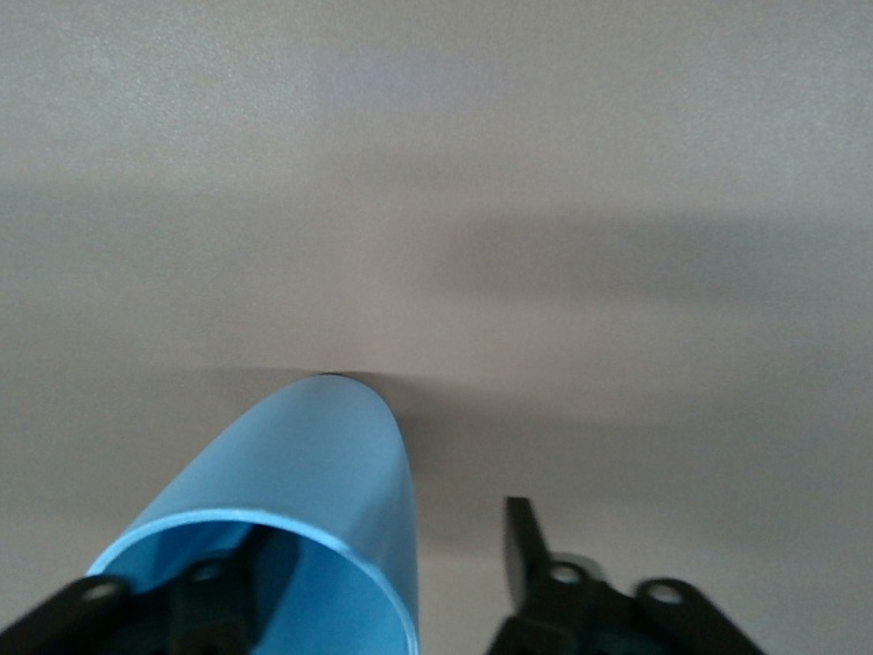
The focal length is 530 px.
Along its own axes, the gripper should go toward the light-blue cup by 22 mm left and 30 mm up.
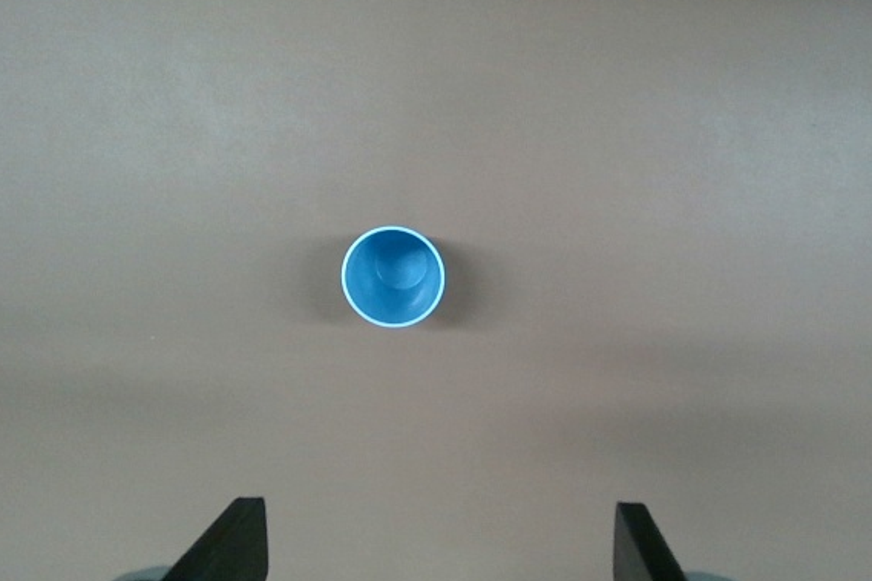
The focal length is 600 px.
Along its own axes, the gripper should go toward the light-blue cup by 70 mm left and 34 mm up.
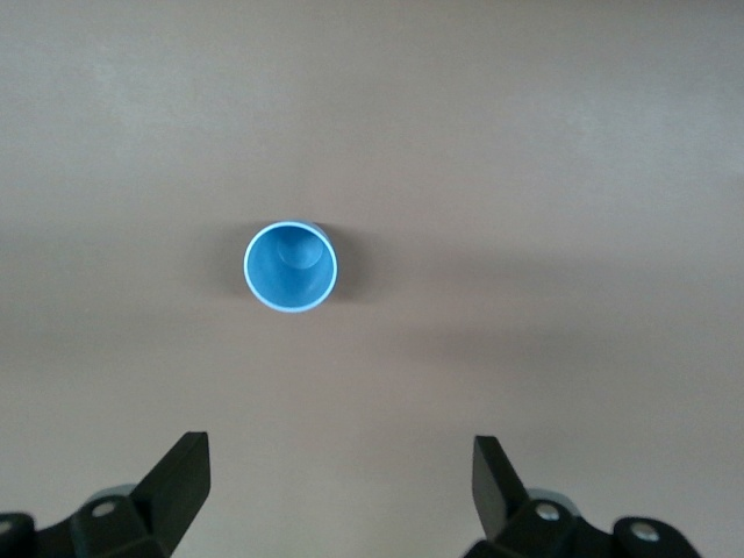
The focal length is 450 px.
Along its own axes, the gripper should go toward the light-blue cup by 76 mm left and 37 mm up.
